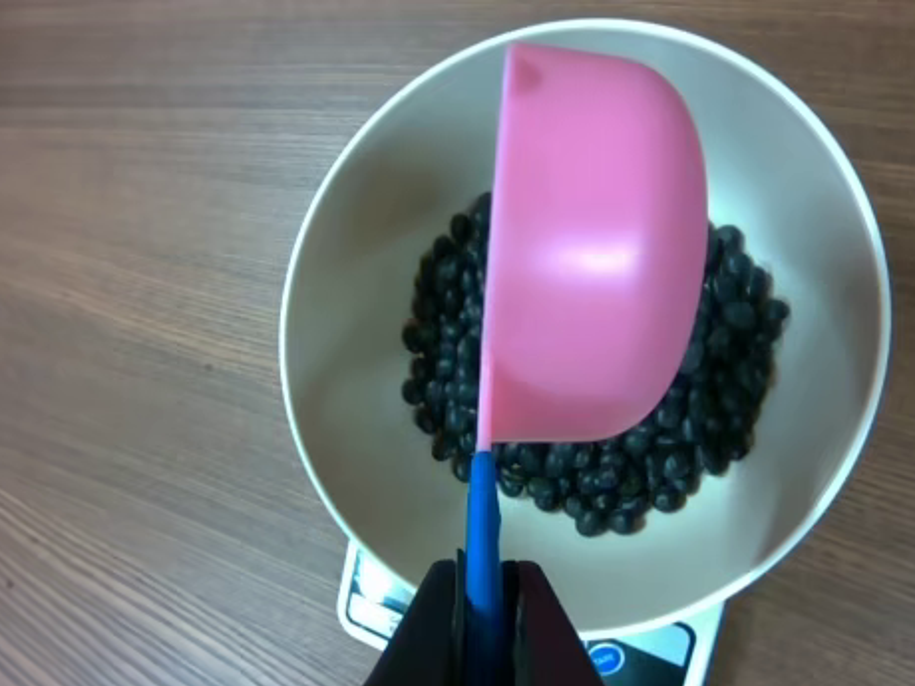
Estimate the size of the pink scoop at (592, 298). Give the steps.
Real size ≈ 6.5 cm
Edge pixels: (581, 440), (613, 58)
Size in pixels = √((613 - 581)² + (440 - 58)²) = 383 px
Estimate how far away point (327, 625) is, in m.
0.305
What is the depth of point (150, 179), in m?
0.378
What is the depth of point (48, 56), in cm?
42.5
